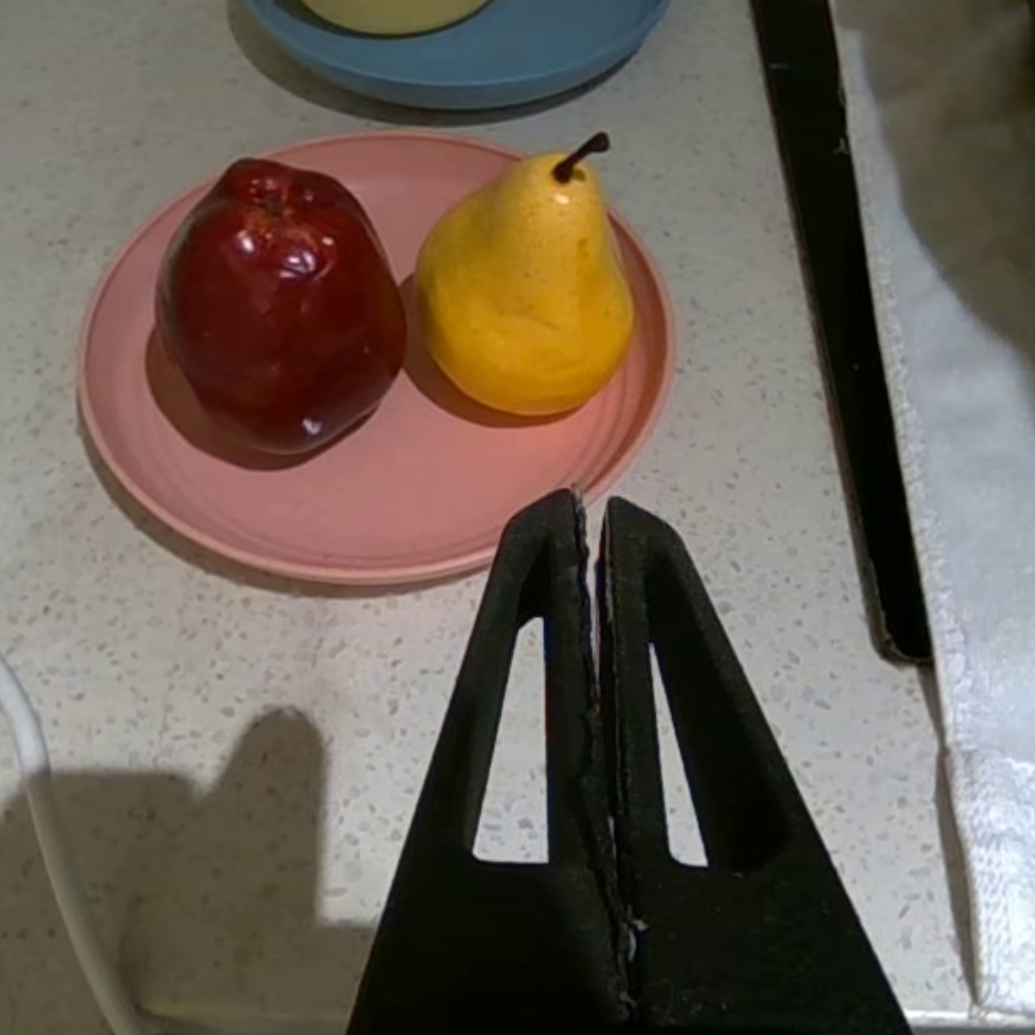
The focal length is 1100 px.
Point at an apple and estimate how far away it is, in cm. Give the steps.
Location: (276, 293)
Edges: (205, 194), (359, 421)
Size in pixels = √((359 - 205)² + (421 - 194)²) = 274 px
Physical size ≈ 7.7 cm
Depth = focal length · physical size / size in pixels = 1100 · 7.7 / 274 = 30.9 cm
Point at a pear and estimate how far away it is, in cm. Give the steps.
Location: (524, 293)
Edges: (418, 297), (621, 267)
Size in pixels = √((621 - 418)² + (297 - 267)²) = 205 px
Physical size ≈ 6.2 cm
Depth = focal length · physical size / size in pixels = 1100 · 6.2 / 205 = 33.3 cm
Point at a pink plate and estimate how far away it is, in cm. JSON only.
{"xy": [381, 512], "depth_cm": 33.9}
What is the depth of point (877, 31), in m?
0.443
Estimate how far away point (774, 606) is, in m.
0.326
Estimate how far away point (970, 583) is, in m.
0.323
